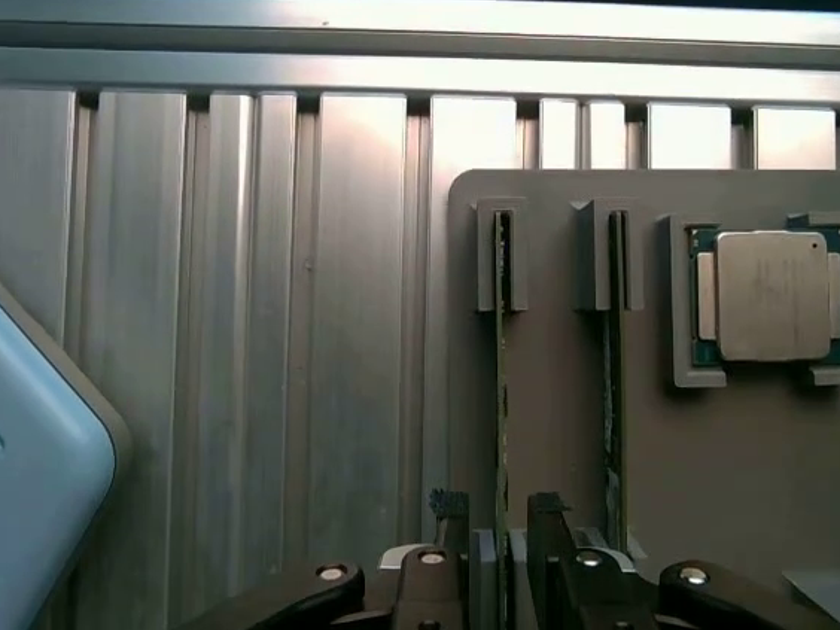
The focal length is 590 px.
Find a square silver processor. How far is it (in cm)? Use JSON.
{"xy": [772, 273], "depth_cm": 19.2}
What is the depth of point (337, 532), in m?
0.205
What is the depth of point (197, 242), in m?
0.210
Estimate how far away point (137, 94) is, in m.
0.211
